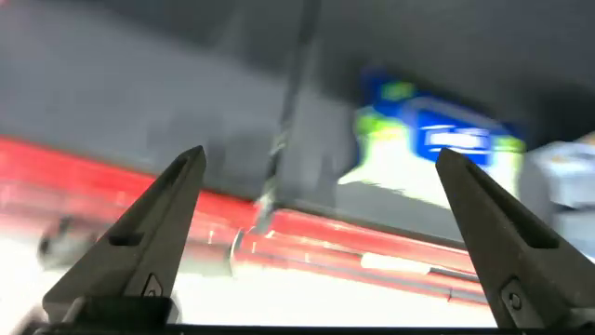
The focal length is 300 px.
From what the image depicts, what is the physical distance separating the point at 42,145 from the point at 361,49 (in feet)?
1.156

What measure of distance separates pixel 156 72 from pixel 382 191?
10.49 inches

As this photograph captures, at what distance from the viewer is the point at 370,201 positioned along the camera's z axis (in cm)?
32.6

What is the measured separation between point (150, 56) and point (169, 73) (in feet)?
0.088

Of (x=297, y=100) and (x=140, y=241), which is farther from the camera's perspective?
(x=297, y=100)

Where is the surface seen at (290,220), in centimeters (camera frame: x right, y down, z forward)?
(-0.5, 5.4, 29.9)

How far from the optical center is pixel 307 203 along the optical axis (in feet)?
1.006

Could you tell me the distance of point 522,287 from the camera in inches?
2.86

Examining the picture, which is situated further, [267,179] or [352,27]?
[352,27]

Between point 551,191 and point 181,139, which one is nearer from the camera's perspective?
point 181,139

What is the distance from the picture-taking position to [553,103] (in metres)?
0.455

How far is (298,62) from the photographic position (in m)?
0.355

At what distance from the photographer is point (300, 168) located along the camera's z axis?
0.316m

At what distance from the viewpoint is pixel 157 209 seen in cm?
8.7

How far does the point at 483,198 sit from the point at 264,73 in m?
0.286

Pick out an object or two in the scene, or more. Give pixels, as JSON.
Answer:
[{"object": "wipes pack", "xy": [434, 151]}]

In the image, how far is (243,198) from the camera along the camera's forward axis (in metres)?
0.292

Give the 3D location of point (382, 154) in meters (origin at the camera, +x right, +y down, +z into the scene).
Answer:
(0.084, -0.011, 0.292)
